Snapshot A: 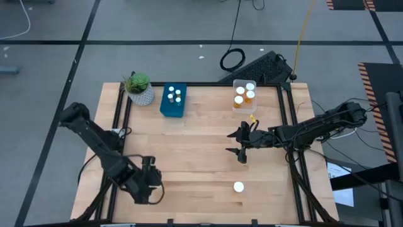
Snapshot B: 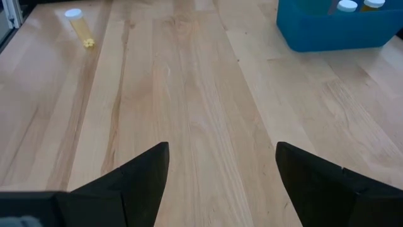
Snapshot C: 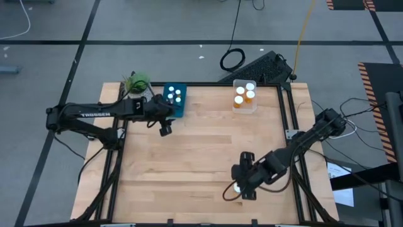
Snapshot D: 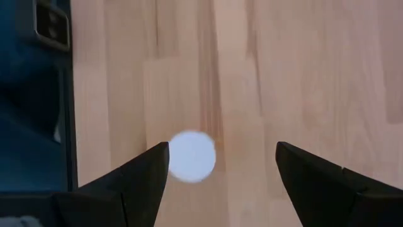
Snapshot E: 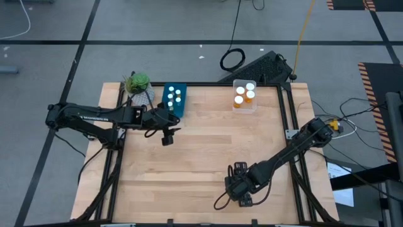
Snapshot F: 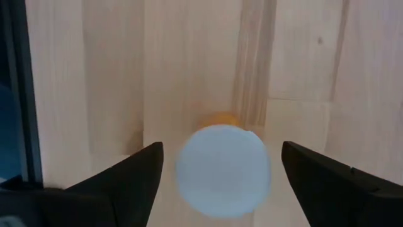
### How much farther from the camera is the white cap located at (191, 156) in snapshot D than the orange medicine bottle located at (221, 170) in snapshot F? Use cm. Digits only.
8.4

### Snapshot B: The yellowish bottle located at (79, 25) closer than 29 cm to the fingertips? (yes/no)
No.

